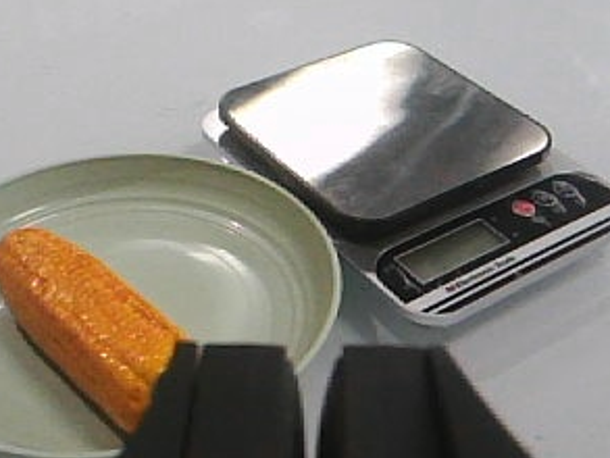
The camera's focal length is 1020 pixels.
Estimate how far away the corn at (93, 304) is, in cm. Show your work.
Real size ≈ 4.4 cm
Endpoints: (46, 358), (120, 276)
Apparent size = √((120 - 46)² + (358 - 276)²) = 110 px
Depth = focal length × real size / apparent size = 1020 × 4.4 / 110 = 40.8 cm
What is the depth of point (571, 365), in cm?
44.8
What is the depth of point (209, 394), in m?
0.101
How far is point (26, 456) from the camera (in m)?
0.372
